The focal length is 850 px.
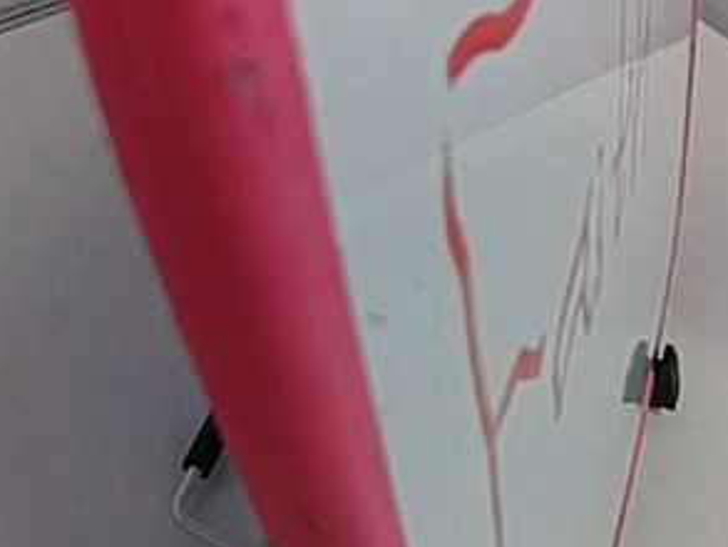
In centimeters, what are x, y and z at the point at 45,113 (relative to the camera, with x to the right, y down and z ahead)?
(-15.9, -8.1, 39.9)

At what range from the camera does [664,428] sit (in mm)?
356

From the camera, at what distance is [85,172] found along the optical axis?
1.239ft

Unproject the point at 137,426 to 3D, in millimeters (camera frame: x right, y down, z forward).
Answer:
(-83, 54, 298)

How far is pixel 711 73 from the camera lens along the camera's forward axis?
2.042 ft

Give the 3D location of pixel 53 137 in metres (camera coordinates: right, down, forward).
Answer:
(-0.150, -0.066, 0.389)

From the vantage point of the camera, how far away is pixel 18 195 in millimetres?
359

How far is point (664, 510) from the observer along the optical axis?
326 mm

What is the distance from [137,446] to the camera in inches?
11.50

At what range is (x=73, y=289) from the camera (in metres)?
0.33

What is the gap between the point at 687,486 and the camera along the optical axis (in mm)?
337

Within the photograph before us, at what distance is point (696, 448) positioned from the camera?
353mm

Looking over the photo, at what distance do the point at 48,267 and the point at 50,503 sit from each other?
4.21 inches
